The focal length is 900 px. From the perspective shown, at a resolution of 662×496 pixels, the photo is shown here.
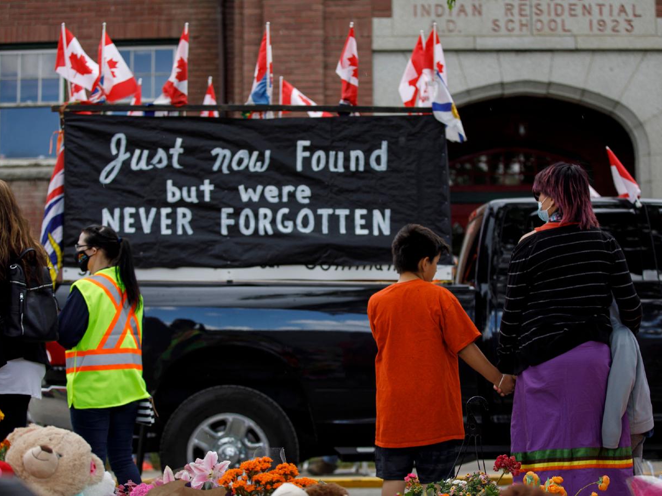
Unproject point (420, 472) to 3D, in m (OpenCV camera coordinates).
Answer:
(0.42, 1.05, 4.20)

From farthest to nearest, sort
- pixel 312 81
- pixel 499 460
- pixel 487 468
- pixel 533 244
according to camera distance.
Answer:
pixel 312 81, pixel 487 468, pixel 533 244, pixel 499 460

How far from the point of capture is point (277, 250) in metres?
6.58

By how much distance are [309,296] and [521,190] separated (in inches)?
270

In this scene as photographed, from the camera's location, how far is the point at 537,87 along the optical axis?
1120 cm

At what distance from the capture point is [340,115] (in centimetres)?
693

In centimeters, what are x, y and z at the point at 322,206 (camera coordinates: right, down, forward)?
(-6, -30, 665)

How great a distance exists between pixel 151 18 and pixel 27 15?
1.69m

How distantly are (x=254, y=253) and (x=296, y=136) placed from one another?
3.07ft

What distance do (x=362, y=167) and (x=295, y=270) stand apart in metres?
0.92

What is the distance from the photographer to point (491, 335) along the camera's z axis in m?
6.00

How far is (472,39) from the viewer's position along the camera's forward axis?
1102 centimetres

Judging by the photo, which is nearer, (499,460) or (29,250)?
(499,460)

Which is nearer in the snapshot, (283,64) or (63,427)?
(63,427)

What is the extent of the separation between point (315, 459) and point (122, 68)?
13.3 feet

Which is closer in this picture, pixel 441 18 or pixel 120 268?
pixel 120 268

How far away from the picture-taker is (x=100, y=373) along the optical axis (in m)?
4.90

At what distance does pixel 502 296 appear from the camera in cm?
610

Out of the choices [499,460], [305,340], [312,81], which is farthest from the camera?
[312,81]

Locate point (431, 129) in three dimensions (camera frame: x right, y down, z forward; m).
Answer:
(0.75, -0.88, 6.71)

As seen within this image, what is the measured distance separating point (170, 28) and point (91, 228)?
7.60 meters

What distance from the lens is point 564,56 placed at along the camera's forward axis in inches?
436

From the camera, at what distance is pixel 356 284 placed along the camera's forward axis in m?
6.24
